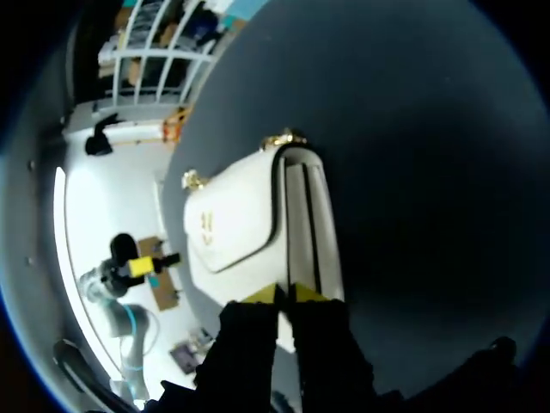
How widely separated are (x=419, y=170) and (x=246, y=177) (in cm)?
11.0

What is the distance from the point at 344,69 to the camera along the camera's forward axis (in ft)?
0.327

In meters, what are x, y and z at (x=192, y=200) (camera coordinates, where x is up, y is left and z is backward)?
(0.016, 0.106, -0.194)

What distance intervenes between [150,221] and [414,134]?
112.40 inches

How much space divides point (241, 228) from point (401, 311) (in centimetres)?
13.1

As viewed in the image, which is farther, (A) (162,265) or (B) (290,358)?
(A) (162,265)

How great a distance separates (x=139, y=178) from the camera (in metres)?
2.083

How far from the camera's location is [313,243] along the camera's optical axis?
4.65 inches

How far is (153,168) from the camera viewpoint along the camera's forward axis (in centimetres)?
227.4

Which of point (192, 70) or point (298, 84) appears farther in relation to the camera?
point (192, 70)

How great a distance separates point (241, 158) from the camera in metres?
0.208

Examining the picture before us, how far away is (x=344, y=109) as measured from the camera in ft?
0.360

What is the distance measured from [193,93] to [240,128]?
326.3cm

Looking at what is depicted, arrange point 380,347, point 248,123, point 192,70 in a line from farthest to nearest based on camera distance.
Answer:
point 192,70
point 248,123
point 380,347

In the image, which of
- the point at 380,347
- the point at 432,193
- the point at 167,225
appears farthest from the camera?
the point at 167,225

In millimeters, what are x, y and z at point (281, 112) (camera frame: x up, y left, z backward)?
(94, 2, -151)

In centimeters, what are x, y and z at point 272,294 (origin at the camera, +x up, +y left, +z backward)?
(-4.2, 0.6, -9.0)

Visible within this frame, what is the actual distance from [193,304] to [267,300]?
2.623 ft

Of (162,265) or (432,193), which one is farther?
(162,265)

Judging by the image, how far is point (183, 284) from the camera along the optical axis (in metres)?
0.756

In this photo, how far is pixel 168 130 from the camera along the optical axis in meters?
2.468

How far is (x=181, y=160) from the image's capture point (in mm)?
412

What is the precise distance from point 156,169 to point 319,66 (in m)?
3.052
